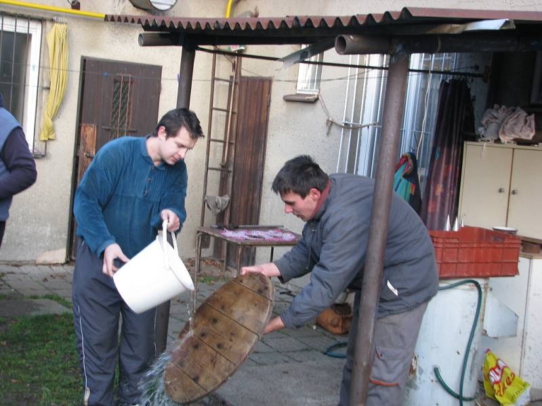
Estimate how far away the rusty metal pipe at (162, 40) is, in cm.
508.6
